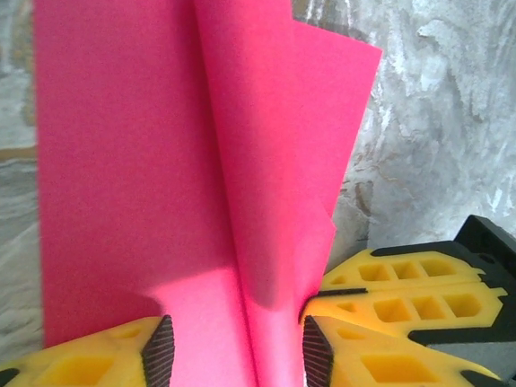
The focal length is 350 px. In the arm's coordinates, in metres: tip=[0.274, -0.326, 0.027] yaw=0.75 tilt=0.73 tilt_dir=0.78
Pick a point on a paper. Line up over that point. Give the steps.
Paper: pixel (144, 170)
Where the gripper would land: (210, 312)
Error right in the image ~ -0.015 m
Error up in the image ~ 0.047 m
Image right, in the arm's axes = (cos(yaw), sin(yaw)) = (cos(0.75), sin(0.75)) = (0.732, 0.682)
Image up, in the arm's axes = (-sin(yaw), cos(yaw)) = (-0.682, 0.732)
Move = error right * image right + error up * image up = -0.015 * (0.732, 0.682) + 0.047 * (-0.682, 0.732) = (-0.043, 0.024) m
Goal = tip + move = (0.274, -0.326) + (-0.043, 0.024) = (0.231, -0.302) m
Length of the move = sqrt((-0.043)**2 + 0.024**2) = 0.049 m
Already lined up (within 0.02 m)? 0.049 >= 0.02, so no
